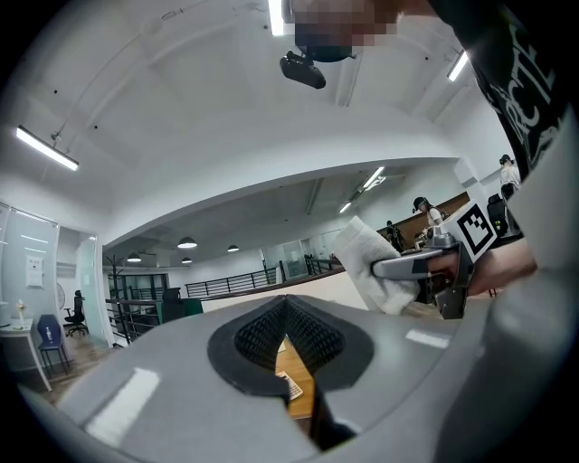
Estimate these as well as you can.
The surface at [333, 296] — depth?
Answer:
Roughly 1.22m.
Quick sanity check: the surface at [259, 237] more than 4m out from the camera? True or false?
Answer:
True.
How long would a straight line from the surface at [185, 140] to the surface at [344, 287] be?
Answer:
Roughly 3.18m.
I want to know how far the surface at [308, 143] is from the surface at [259, 237].
Answer:
Roughly 6.12m.
Give me the range from the camera to the surface at [171, 152].
Answer:
Roughly 1.73m.
What is the depth value of the surface at [289, 278]?
Answer:
Roughly 7.77m.
